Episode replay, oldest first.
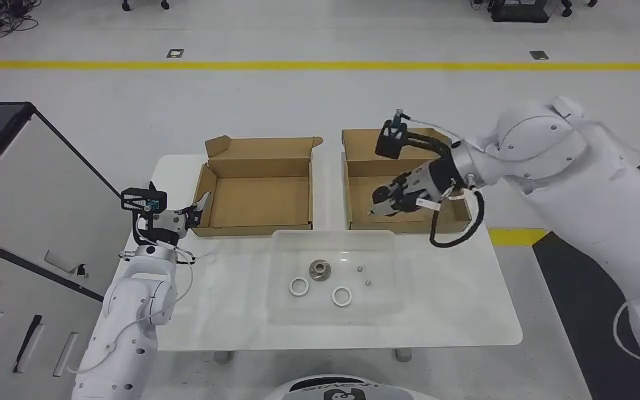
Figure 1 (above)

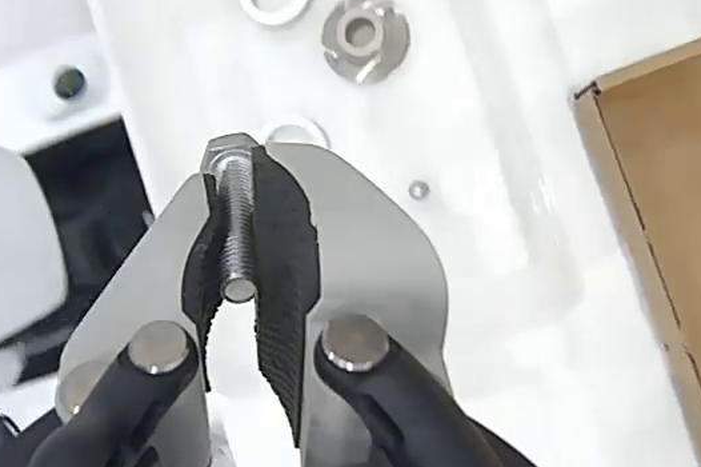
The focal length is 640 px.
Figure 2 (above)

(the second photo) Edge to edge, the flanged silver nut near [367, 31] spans 55 mm.
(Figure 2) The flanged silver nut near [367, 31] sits 398 mm from the camera.
